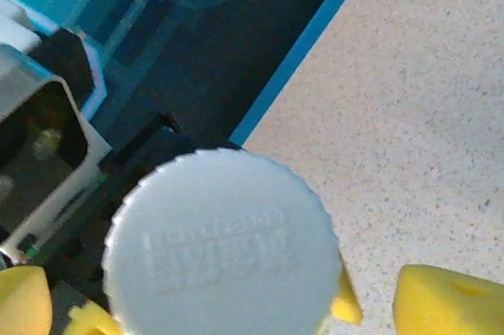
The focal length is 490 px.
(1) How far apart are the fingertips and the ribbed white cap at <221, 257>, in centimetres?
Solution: About 1.3cm
